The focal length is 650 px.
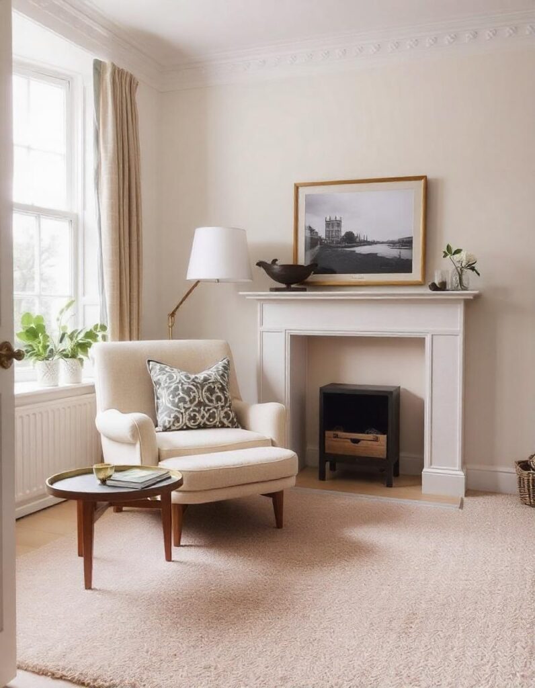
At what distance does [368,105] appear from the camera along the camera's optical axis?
4273mm

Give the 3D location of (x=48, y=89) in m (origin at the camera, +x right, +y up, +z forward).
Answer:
(-1.38, 1.60, 4.11)

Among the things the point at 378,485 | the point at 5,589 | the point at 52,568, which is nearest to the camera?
the point at 5,589

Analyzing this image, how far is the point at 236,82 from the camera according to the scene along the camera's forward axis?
461cm

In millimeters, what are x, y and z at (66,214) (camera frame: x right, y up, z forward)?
(-1297, 834, 4207)

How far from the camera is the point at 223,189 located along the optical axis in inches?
184

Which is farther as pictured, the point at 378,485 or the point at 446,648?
the point at 378,485

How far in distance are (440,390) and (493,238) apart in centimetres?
99

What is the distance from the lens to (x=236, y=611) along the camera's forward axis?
93.7 inches

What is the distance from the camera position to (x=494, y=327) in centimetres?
403

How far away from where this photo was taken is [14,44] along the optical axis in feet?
12.5

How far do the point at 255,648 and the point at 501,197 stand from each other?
3031mm

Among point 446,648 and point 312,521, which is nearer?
point 446,648

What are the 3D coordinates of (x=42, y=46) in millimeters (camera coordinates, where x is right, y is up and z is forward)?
(-1333, 1763, 3861)

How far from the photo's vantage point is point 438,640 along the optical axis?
2.17 metres

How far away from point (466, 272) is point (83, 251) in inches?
96.3

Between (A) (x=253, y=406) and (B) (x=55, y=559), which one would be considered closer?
(B) (x=55, y=559)

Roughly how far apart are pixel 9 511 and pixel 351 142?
10.8ft

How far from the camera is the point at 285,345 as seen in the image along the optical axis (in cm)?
433

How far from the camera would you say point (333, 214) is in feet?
14.3

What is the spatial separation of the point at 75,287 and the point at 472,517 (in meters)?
2.81

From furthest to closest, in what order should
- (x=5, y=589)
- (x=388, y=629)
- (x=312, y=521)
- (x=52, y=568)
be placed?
(x=312, y=521) > (x=52, y=568) > (x=388, y=629) > (x=5, y=589)

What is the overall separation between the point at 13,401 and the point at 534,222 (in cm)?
319
